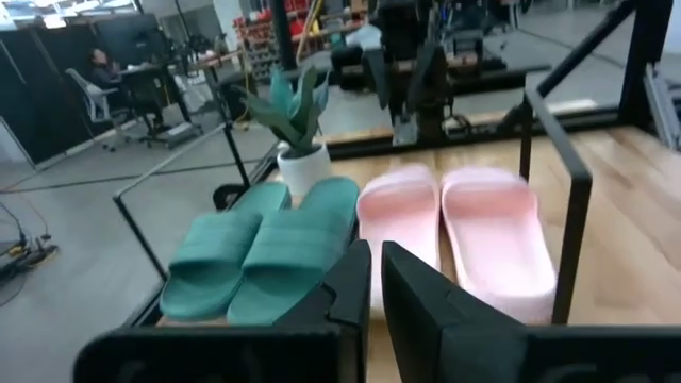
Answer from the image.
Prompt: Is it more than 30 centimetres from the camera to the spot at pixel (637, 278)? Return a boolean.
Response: true

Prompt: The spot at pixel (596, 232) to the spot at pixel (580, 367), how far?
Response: 56.3 centimetres

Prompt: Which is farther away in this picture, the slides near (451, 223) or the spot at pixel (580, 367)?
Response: the slides near (451, 223)

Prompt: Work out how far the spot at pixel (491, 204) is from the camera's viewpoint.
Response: 41.1 centimetres

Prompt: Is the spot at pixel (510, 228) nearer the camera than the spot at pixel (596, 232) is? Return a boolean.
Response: true

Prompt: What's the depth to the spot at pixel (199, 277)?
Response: 43.3 centimetres

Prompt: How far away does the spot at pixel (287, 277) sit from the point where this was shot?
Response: 38.6 centimetres

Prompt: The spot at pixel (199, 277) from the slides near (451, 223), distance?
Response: 32.0 centimetres

